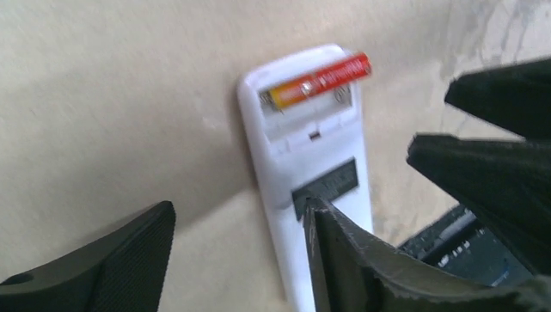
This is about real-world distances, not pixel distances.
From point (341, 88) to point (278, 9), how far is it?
0.142 ft

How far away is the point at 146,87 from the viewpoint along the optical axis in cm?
13.1

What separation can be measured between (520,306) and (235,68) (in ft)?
0.420

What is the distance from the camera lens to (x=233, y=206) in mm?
167

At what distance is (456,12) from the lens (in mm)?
207

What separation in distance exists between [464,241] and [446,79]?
0.135 metres

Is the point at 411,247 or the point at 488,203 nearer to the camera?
the point at 488,203

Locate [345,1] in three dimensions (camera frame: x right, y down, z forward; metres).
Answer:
(0.031, -0.070, 0.165)

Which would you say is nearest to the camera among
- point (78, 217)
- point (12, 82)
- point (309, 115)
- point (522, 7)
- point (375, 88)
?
point (12, 82)

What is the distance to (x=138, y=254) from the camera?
0.100m

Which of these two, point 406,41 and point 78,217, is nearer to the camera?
point 78,217

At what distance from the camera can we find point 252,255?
182 mm

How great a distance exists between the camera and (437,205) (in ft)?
0.840

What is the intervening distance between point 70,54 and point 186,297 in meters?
0.114

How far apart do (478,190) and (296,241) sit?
0.080 m

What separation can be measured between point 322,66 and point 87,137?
0.094 meters

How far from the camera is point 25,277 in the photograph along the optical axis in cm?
7.4

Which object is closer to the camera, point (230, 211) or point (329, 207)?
point (329, 207)

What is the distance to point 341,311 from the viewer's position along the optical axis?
0.305 feet

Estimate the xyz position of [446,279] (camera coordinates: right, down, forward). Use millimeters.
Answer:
(33, 24, 72)

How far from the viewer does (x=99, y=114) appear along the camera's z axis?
126 mm

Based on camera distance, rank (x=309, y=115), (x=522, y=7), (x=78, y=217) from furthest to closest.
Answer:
(x=522, y=7)
(x=309, y=115)
(x=78, y=217)

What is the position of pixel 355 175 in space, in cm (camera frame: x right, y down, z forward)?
(3.8, 0.9, 17.6)
